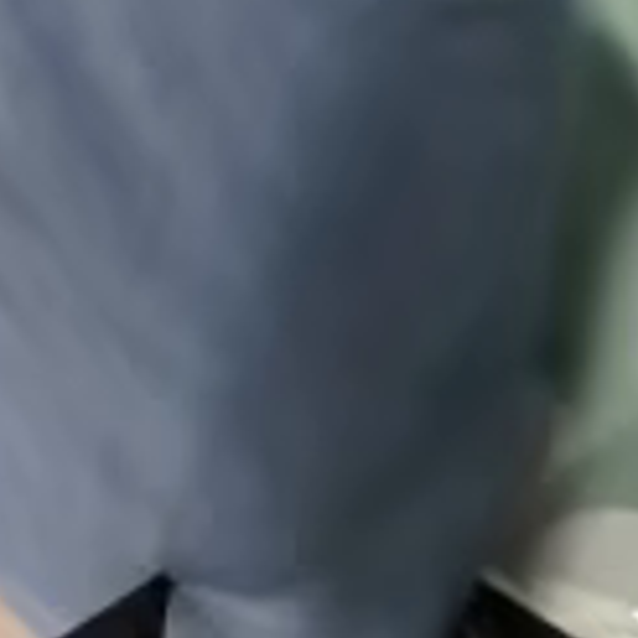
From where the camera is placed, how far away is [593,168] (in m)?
0.127

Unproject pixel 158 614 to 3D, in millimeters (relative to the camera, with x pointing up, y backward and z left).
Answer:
(-45, -178, 24)

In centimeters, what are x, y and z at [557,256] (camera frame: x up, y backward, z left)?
(0.7, -13.7, -2.7)

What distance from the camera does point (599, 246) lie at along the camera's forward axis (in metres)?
0.131

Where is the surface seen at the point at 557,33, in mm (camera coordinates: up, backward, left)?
(29, -122, -24)

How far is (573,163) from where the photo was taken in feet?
0.422

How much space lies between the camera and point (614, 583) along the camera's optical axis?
15.4 centimetres

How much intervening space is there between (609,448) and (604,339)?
15mm

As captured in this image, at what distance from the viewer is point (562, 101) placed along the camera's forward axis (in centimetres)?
12.6

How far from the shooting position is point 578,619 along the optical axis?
16.3 cm

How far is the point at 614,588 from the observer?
0.505ft

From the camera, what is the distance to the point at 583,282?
0.135 metres

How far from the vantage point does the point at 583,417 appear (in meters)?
0.145

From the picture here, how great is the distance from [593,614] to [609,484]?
2.4cm
